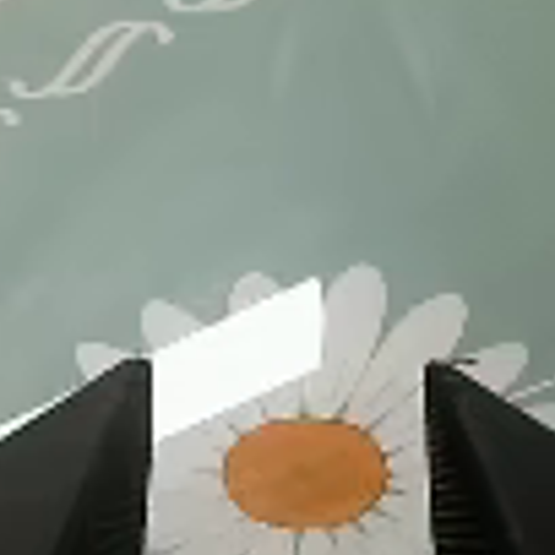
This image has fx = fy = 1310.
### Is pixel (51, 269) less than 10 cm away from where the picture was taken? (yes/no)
no

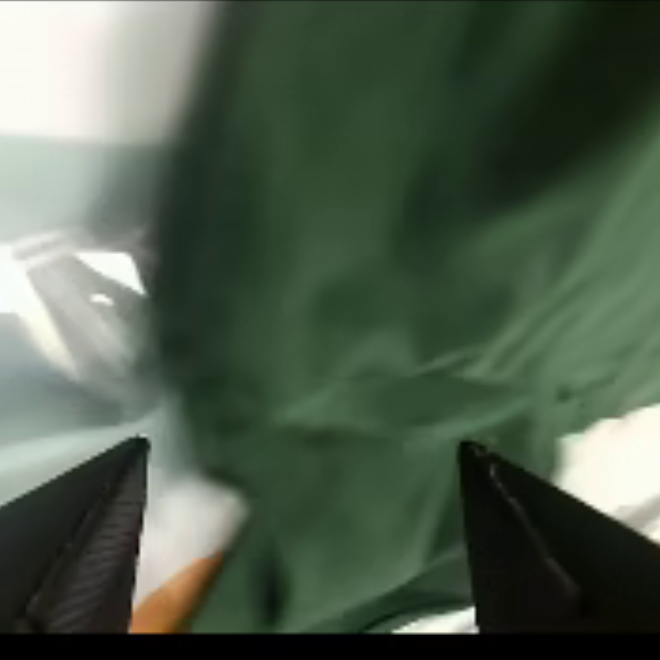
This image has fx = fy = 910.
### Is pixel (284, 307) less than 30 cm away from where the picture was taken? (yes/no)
yes

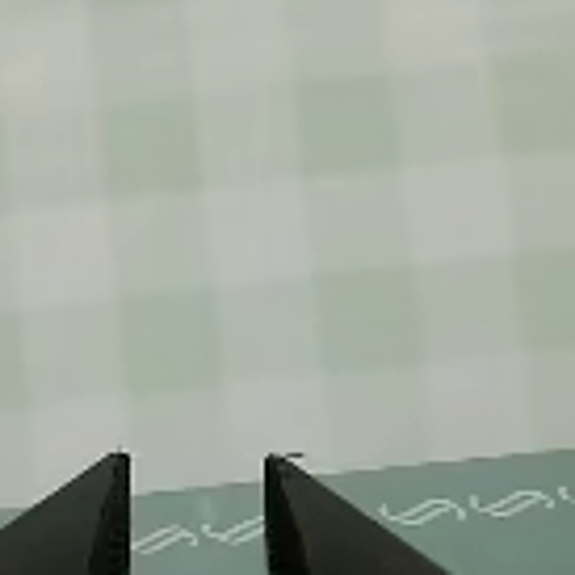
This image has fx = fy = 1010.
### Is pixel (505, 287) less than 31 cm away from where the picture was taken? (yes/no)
no

